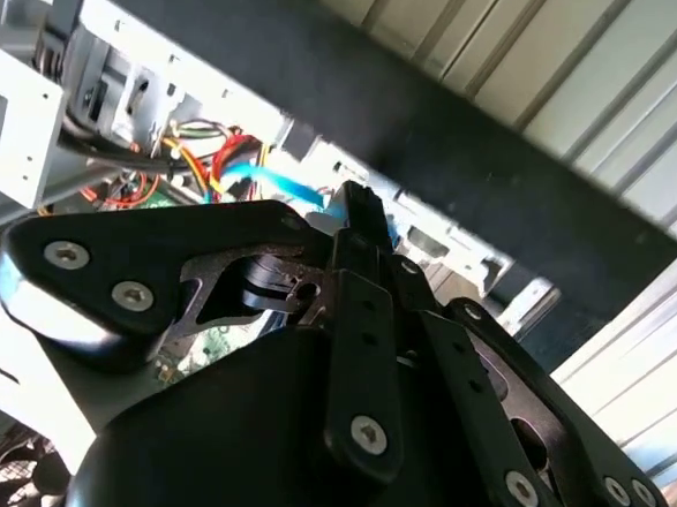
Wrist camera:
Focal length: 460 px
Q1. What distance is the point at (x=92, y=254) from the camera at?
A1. Close to 7.6 centimetres.

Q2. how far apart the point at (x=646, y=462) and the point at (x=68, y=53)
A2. Somewhere around 50.1 centimetres.

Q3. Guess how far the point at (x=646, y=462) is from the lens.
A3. It's about 39.5 centimetres away.

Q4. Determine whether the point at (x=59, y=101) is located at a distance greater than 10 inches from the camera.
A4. No

